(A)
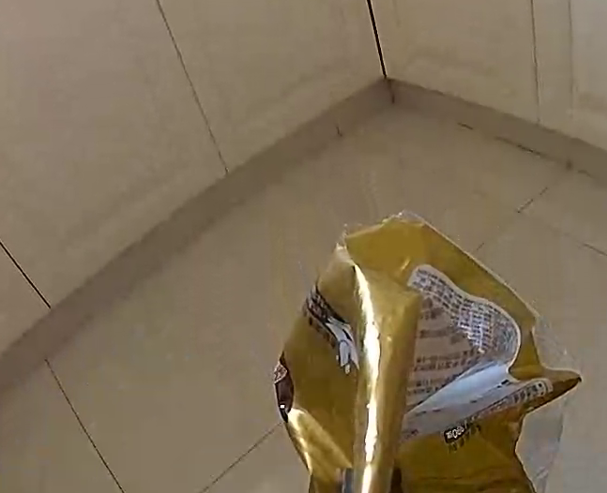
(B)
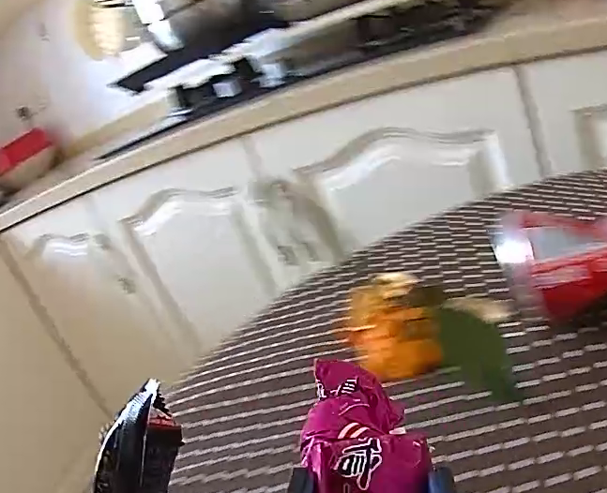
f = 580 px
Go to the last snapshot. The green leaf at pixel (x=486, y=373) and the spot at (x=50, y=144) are 189 cm apart.
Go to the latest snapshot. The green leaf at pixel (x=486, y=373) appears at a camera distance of 25 cm.
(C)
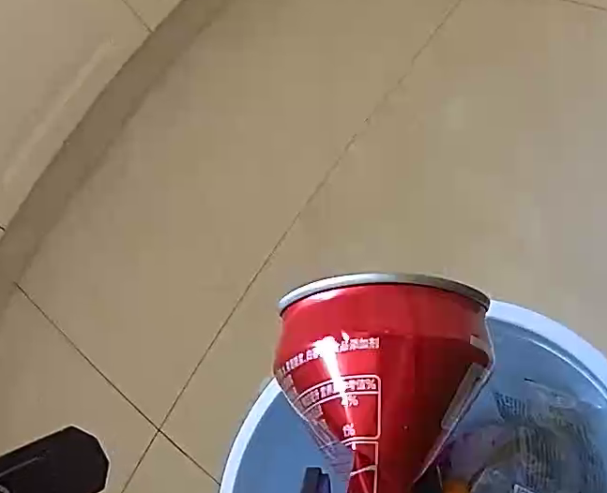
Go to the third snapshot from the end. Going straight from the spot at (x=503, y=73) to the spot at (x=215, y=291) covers 66 cm.
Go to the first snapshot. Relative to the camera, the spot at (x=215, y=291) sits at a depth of 103 cm.
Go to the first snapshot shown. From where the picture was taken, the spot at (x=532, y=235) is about 91 cm away.
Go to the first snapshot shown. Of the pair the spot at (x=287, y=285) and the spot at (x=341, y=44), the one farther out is the spot at (x=341, y=44).
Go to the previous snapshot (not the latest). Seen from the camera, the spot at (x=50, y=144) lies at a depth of 182 cm.
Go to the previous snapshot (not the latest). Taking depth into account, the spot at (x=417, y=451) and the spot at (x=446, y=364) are 17 cm apart.
